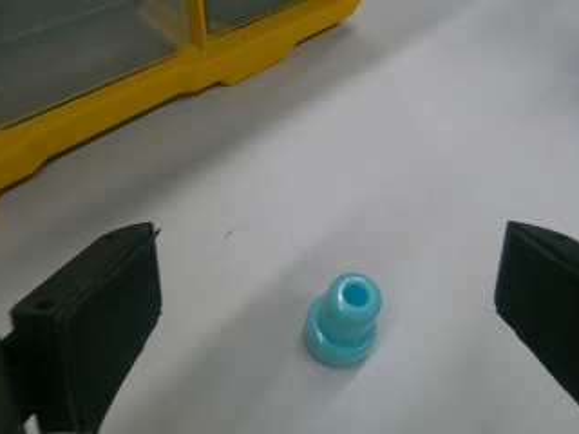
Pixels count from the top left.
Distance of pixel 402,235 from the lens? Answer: 18.5 centimetres
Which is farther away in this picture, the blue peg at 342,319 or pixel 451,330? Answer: Pixel 451,330
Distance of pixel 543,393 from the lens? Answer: 14.8 centimetres
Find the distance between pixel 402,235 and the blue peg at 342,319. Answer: 7.5 centimetres
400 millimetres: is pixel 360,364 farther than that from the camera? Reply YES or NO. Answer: NO
